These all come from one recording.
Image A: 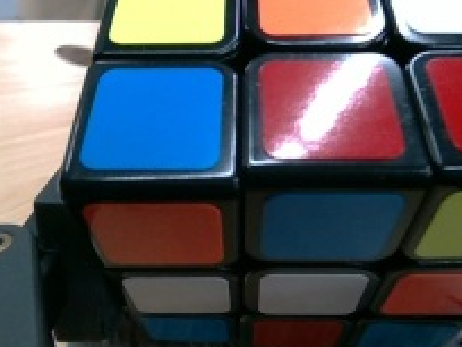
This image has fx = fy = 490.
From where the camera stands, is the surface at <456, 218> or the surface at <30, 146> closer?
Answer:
surface at <456, 218>
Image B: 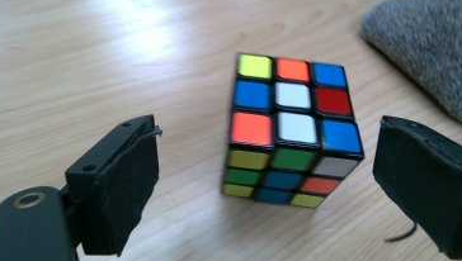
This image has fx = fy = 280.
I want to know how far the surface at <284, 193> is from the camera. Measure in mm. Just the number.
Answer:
140
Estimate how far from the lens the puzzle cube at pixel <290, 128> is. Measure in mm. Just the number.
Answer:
111
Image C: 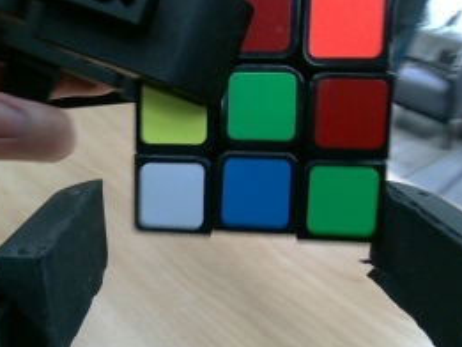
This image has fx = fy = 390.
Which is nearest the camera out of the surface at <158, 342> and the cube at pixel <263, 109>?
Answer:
cube at pixel <263, 109>
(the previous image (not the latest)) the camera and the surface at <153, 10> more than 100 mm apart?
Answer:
Yes
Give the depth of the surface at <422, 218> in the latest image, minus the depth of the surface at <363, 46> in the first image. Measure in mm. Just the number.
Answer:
25
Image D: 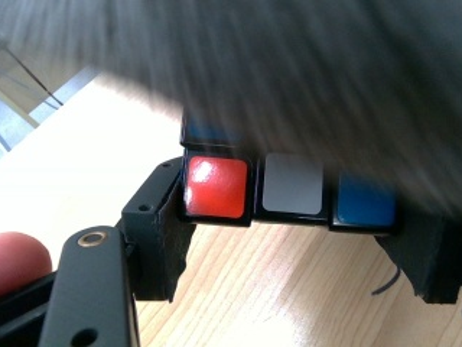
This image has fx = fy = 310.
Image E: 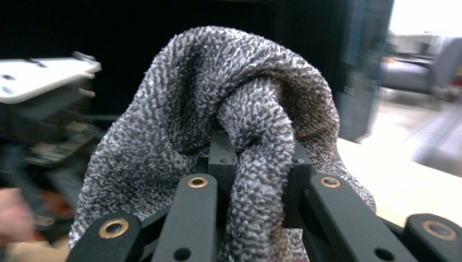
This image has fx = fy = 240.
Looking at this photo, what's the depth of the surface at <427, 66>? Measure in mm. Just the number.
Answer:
2453
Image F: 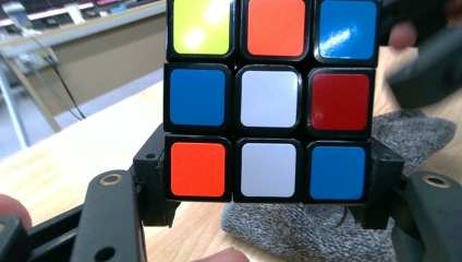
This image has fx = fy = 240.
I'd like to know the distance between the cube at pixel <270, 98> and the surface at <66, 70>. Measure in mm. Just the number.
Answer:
1567
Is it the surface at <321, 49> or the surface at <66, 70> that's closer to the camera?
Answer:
surface at <321, 49>
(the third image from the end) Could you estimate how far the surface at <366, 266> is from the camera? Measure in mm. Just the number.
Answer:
156
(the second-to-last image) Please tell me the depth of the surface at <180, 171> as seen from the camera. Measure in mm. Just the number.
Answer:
92
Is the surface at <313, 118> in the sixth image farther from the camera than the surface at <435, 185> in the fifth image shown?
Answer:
No
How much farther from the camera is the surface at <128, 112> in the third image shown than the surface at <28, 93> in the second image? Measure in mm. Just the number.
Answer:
314
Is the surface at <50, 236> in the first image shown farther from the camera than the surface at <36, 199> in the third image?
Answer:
No
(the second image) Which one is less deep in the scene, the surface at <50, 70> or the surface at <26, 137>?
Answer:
surface at <26, 137>
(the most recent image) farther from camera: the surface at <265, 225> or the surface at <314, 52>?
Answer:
surface at <265, 225>
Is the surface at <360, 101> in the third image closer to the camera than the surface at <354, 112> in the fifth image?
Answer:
Yes
